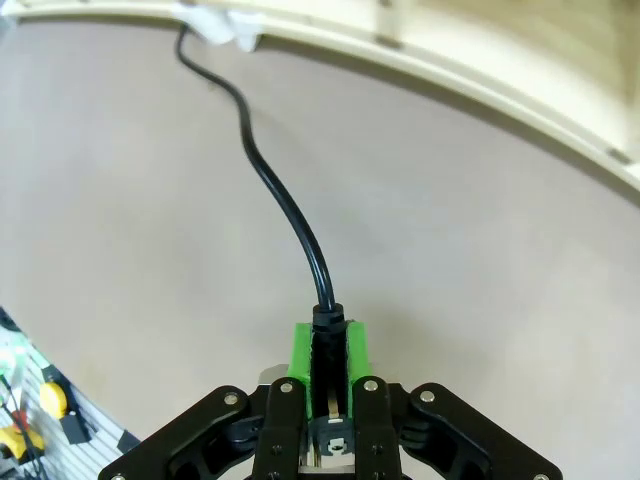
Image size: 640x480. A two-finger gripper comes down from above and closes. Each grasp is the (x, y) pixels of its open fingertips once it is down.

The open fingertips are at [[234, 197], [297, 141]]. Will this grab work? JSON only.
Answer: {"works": true}

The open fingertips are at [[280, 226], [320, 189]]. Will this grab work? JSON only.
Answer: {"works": false, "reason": "off_balance"}

